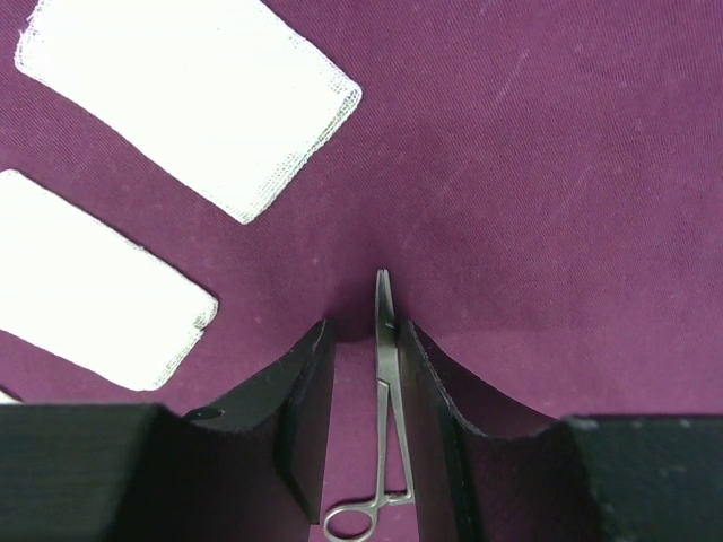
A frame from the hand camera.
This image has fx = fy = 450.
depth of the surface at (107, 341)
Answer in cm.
14.3 cm
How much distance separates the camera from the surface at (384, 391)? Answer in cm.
16.1 cm
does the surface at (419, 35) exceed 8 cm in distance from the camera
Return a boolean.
true
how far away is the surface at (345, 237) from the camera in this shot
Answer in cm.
13.3 cm
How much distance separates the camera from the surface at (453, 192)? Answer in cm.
12.9 cm
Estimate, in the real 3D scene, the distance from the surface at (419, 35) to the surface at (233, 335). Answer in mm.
105 mm
